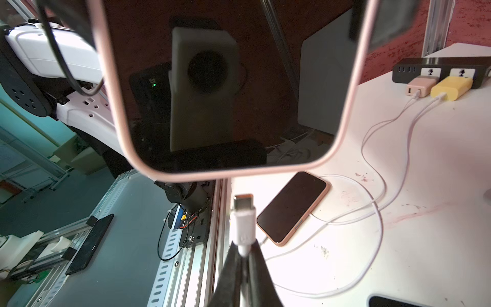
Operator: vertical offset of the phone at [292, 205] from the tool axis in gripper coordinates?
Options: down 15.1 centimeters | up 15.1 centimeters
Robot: down 15.1 centimeters
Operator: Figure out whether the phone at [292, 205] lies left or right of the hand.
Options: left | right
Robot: right
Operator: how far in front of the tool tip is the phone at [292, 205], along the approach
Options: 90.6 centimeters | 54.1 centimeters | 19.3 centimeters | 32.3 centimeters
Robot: 19.3 centimeters
